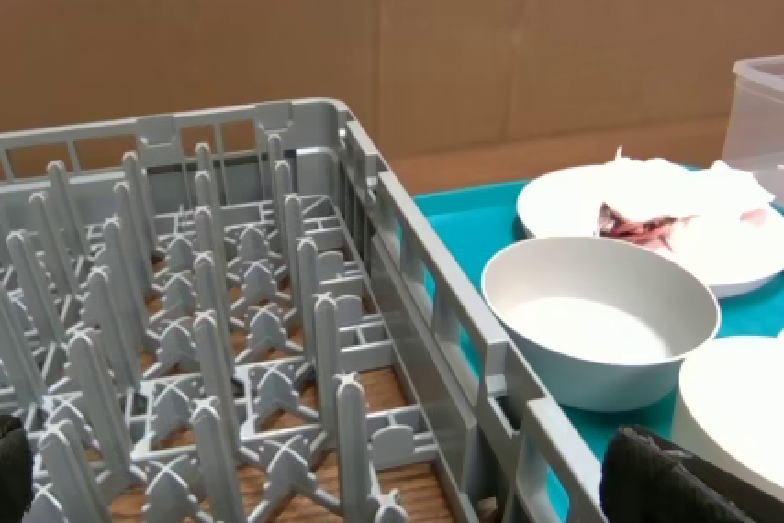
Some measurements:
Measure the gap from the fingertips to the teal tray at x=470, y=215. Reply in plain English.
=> The straight-line distance between the gripper tips and the teal tray at x=470, y=215 is 17.1 in.
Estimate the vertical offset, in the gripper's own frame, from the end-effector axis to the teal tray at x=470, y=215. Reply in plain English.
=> The up/down offset of the teal tray at x=470, y=215 from the tool axis, in the tool frame, is 5.2 in down.
